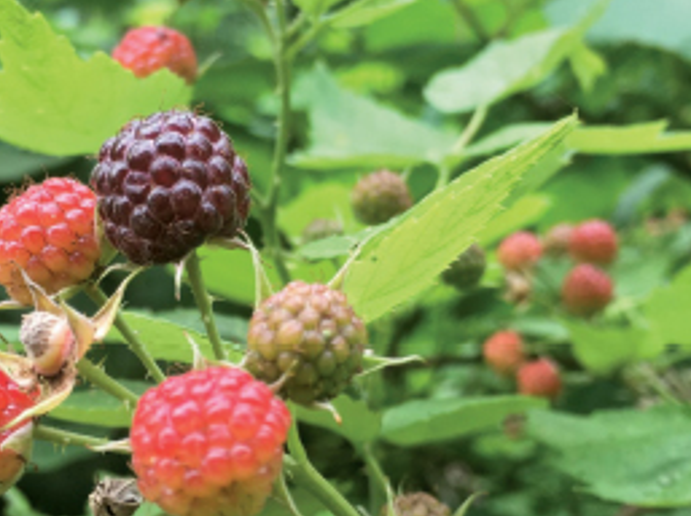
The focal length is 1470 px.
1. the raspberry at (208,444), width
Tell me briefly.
Around 0.5 inches, I'd say.
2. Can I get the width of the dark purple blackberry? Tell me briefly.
That'd be about 0.5 inches.
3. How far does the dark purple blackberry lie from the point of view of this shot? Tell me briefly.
Looks like 5.4 inches.
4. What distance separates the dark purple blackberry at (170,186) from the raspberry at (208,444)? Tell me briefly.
1.1 inches or so.
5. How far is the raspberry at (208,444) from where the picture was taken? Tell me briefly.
I'd estimate 4.8 inches.
